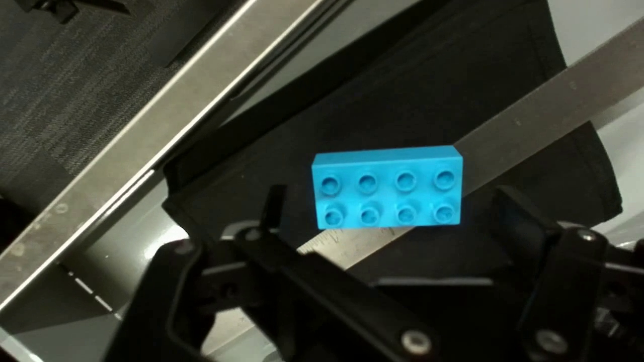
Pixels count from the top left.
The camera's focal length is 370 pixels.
farther of the point at (450,180) and the black sheet located at (403,100): the black sheet located at (403,100)
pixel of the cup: not in the image
blue block in view: yes
direct distance the point at (494,129)–the point at (280,82): 11 centimetres
